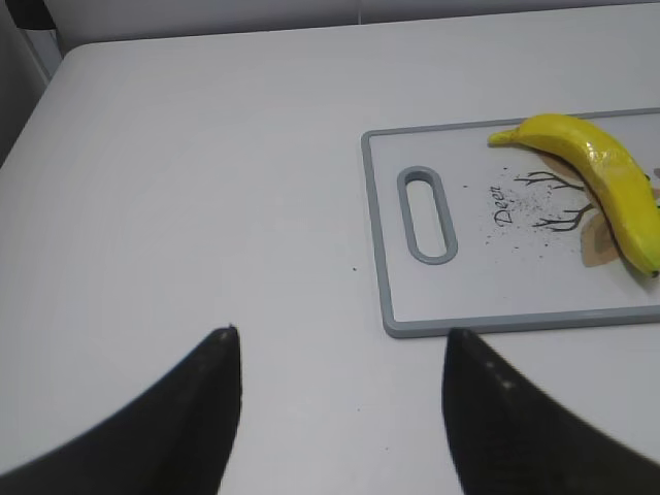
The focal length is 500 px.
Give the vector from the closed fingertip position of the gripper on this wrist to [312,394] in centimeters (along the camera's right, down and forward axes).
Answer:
(-1.6, 7.8, 22.7)

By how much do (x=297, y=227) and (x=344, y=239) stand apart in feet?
0.15

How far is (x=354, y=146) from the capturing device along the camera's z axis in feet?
1.65

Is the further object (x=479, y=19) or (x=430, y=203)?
(x=479, y=19)

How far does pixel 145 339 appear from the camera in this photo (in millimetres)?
382

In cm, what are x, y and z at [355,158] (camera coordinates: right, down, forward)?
(2.2, -7.3, 49.4)

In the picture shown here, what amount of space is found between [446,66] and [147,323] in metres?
0.42

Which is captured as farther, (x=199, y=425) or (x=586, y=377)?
(x=586, y=377)

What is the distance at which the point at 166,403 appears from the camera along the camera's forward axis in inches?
3.30

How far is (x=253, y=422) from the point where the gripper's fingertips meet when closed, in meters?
0.24

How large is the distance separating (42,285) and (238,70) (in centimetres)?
32.3

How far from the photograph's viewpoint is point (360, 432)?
330 mm

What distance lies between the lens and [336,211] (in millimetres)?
451

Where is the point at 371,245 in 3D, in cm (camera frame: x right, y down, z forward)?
(3.3, 1.1, 42.4)

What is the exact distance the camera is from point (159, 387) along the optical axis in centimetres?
9.0

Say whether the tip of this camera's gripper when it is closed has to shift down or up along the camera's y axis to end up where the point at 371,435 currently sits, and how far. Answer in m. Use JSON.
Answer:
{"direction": "down", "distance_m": 0.099}

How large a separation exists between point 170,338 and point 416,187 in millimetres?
245

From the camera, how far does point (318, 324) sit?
0.38 meters

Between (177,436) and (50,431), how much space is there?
0.33m

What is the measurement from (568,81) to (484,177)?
0.605 ft

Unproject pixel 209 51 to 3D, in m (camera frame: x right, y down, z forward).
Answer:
(-0.153, -0.226, 0.632)

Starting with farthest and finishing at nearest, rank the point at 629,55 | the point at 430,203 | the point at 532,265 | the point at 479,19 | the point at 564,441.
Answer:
the point at 479,19, the point at 629,55, the point at 430,203, the point at 532,265, the point at 564,441

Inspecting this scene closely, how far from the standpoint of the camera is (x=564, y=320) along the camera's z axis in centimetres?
36.5

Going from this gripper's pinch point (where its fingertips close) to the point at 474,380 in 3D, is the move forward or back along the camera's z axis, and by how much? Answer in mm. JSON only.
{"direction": "back", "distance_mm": 25}

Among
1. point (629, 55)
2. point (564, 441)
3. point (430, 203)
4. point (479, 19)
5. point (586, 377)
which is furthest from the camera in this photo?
point (479, 19)

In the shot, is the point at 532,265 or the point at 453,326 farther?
the point at 532,265

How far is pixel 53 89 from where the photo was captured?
1.967 ft
